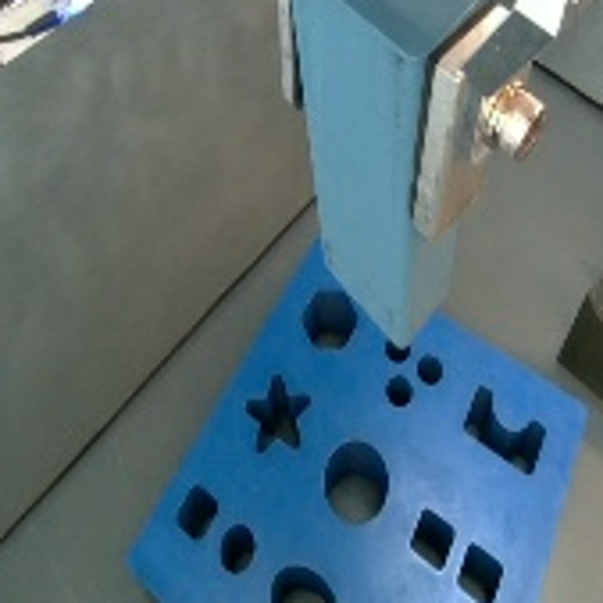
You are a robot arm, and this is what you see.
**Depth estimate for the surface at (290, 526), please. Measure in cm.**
Around 36.8cm

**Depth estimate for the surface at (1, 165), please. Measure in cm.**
Around 40.5cm

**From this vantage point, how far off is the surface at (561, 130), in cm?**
Around 56.3cm

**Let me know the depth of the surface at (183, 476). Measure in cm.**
Around 38.7cm

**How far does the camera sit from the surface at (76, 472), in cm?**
Around 44.7cm

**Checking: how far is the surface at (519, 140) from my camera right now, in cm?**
Around 10.6cm

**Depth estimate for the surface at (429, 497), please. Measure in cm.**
Around 36.9cm

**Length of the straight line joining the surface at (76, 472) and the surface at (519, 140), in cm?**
Around 42.1cm

